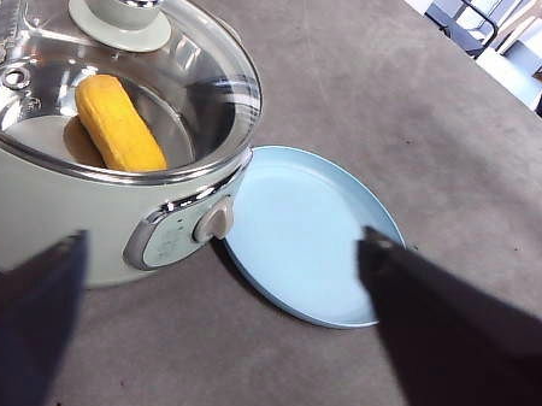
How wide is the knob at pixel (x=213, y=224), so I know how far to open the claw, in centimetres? 3.3 cm
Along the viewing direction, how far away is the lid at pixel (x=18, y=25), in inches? 16.7 in
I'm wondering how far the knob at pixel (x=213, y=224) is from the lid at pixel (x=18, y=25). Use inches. 8.5 in
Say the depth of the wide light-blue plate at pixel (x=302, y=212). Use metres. 0.543 m
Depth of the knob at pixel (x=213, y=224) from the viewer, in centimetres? 38.6 cm
